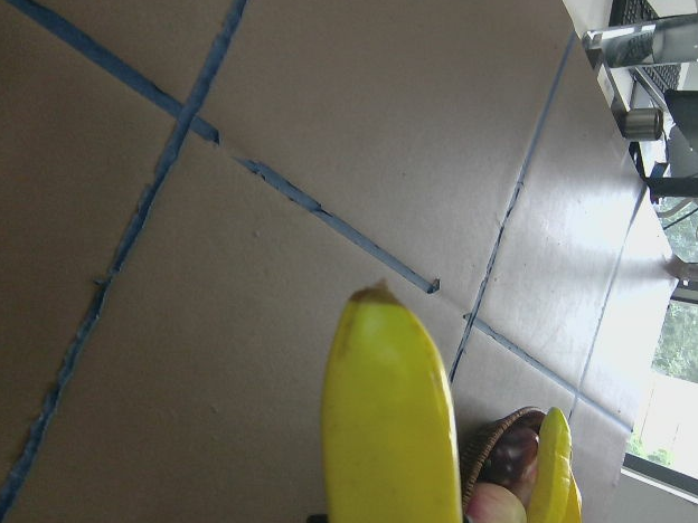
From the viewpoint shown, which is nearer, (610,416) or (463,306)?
(463,306)

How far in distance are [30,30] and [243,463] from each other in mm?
309

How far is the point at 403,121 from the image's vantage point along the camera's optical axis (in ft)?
1.52

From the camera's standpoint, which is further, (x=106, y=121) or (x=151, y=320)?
(x=151, y=320)

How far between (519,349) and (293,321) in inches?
15.73

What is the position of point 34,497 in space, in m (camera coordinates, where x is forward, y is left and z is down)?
(0.292, 0.178, 0.133)

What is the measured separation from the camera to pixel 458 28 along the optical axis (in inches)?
19.59

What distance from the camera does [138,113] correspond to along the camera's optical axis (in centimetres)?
30.2

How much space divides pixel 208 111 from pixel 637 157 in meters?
0.96

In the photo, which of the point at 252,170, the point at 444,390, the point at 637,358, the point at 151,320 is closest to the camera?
the point at 444,390

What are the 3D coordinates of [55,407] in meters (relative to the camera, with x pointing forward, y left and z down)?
(0.293, 0.165, 0.082)

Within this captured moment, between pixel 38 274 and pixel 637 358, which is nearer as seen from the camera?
pixel 38 274

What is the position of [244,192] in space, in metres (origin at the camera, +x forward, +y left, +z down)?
(0.359, 0.072, -0.047)

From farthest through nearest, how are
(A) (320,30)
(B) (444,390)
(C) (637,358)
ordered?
(C) (637,358)
(A) (320,30)
(B) (444,390)

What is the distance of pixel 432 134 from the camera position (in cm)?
49.5

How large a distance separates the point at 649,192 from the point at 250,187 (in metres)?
0.93

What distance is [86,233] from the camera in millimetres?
292

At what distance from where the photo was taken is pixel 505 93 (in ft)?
1.88

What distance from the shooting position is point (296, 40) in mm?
371

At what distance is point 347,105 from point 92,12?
0.19 meters

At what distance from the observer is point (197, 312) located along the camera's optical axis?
1.139 feet

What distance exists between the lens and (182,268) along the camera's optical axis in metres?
0.34
